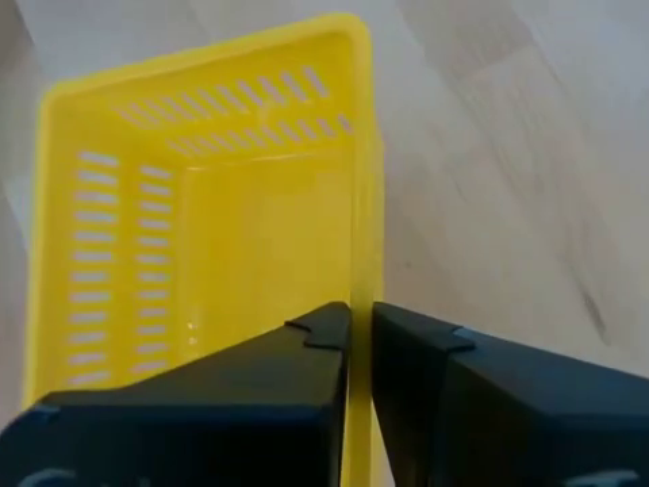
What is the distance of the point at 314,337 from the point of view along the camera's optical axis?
0.068 meters

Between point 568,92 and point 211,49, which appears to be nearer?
point 211,49

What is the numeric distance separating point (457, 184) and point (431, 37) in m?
0.078

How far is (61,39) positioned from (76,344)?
8.04 inches

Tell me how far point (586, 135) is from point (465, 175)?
0.189 ft

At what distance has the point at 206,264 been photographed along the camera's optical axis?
0.582ft

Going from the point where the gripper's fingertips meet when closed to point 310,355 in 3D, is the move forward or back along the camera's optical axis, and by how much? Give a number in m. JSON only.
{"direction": "back", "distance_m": 0.051}

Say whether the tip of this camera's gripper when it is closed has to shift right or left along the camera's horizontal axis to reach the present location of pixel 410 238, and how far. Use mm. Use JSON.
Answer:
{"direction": "right", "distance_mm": 31}

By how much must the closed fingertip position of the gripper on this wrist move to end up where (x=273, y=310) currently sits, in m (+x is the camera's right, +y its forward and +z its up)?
(-0.028, 0.057, -0.005)

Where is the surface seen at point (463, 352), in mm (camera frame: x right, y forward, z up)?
(20, 62, -15)

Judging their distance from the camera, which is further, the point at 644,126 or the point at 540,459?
the point at 644,126

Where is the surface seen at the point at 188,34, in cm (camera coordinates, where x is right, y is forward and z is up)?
(-7.6, 24.3, 11.6)

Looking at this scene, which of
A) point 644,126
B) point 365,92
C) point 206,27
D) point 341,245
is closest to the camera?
point 365,92

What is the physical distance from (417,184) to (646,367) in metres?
0.125

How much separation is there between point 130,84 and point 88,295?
7.1 centimetres

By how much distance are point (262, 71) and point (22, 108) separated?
0.201m

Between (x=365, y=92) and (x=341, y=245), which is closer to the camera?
(x=365, y=92)

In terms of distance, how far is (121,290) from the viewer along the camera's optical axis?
0.158 meters

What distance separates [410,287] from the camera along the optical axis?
203 mm

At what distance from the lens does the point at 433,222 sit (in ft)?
0.679

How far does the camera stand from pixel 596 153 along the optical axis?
7.94 inches

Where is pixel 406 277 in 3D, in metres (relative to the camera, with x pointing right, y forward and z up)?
(0.038, 0.204, -0.016)

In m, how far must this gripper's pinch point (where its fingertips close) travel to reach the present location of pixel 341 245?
0.056

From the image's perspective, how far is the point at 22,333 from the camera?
22.9 centimetres

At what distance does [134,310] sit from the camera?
162 mm

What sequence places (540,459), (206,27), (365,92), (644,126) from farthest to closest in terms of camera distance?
(206,27) > (644,126) > (365,92) > (540,459)

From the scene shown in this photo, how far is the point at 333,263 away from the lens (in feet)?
0.530
